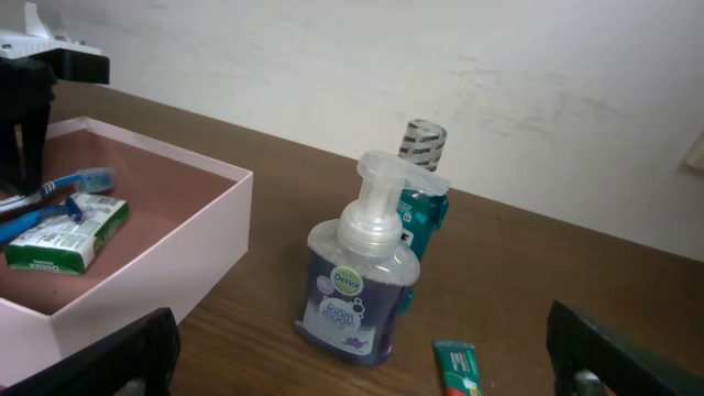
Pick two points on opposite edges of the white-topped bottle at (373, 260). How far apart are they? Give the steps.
Physical span ≈ 7.9 cm
Endpoints: (309, 236), (417, 276)
Span in the image = √((417 − 309)² + (276 − 236)²) = 115 px
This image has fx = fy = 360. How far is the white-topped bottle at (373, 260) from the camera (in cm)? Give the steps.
Depth = focal length × physical span / span in the image = 360 × 7.9 / 115 = 24.7 cm
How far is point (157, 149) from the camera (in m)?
0.343
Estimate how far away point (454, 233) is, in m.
0.488
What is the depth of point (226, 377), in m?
0.251
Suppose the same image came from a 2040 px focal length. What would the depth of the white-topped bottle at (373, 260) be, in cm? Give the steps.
Depth = focal length × physical span / span in the image = 2040 × 7.9 / 115 = 140.1 cm
